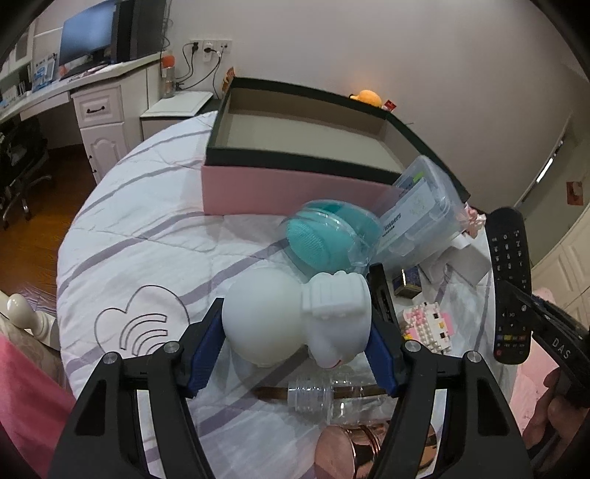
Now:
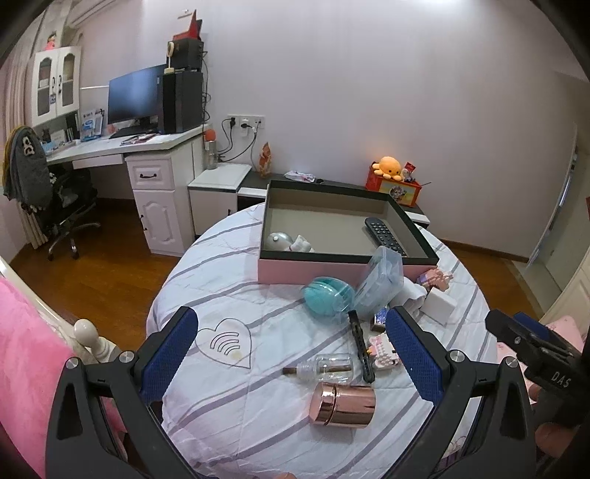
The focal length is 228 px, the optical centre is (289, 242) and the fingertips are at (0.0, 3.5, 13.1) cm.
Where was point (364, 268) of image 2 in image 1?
[384, 193]
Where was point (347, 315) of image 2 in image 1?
[368, 273]
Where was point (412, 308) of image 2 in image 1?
[440, 262]
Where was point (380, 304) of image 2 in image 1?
[421, 253]
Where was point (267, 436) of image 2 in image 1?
out of view
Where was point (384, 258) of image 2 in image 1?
[435, 175]
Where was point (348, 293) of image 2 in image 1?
[372, 231]
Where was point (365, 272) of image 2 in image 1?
[388, 198]
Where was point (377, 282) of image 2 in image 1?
[431, 213]
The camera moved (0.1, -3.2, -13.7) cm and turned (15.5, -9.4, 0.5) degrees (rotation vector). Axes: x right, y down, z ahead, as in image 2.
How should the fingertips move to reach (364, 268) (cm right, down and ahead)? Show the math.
Same point in image 1: (384, 193)
Lens distortion: small
Corrected for the turn = (384, 193) rotated by (-15.5, 9.4, -0.5) degrees = (429, 253)
Disparity in x = 429 - 364 = 65 px
Pixels from centre = 429 - 289 = 140 px
Depth = (focal length × move right - pixels from centre × move ahead) / disparity = (228 × 0.1 - 140 × (-13.7)) / 65 = (22.8 - (-1918)) / 65 = 1940.8 / 65 = 29.9 cm
Right of the camera ≈ 10.2 cm
Down from the camera ≈ 3.6 cm
Offset = (right, down, depth) - fingertips = (10.2, 3.6, 29.9) - (0.0, 3.5, 13.1) = (10.2, 0.1, 16.8) cm
If I closed now, would that point be between the fingertips? no
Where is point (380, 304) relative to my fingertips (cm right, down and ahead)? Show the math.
Same point in image 1: (421, 253)
Lens distortion: noticeable, but triangulation still works here
Corrected for the turn = (421, 253) rotated by (-15.5, 9.4, -0.5) degrees = (487, 321)
Disparity in x = 487 - 380 = 107 px
Pixels from centre = 487 - 289 = 198 px
Depth = (focal length × move right - pixels from centre × move ahead) / disparity = (228 × 0.1 - 198 × (-13.7)) / 107 = (22.8 - (-2712.6)) / 107 = 2735.4 / 107 = 25.6 cm
Right of the camera ≈ 11.1 cm
Down from the camera ≈ 7.6 cm
Offset = (right, down, depth) - fingertips = (11.1, 7.6, 25.6) - (0.0, 3.5, 13.1) = (11.1, 4.1, 12.5) cm
If I closed now, would that point be between the fingertips? no
